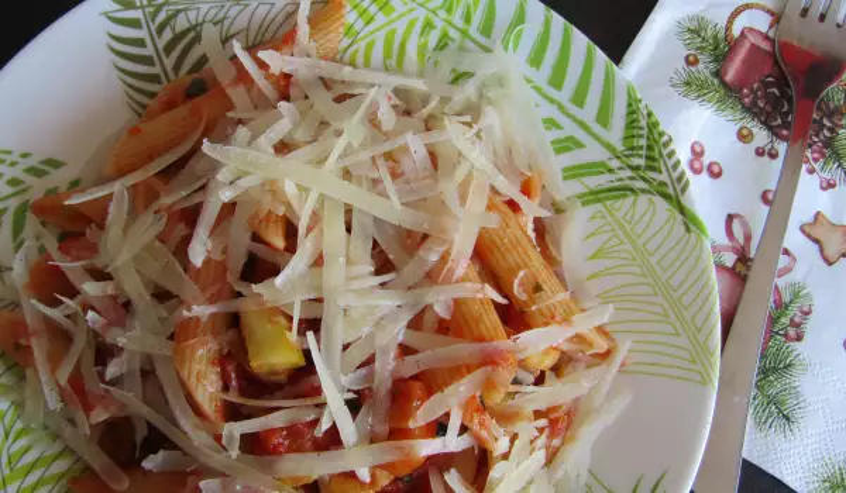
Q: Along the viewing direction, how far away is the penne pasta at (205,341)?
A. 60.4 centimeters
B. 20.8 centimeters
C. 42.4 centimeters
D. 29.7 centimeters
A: D
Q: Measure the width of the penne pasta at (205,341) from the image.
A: 1.3 centimeters
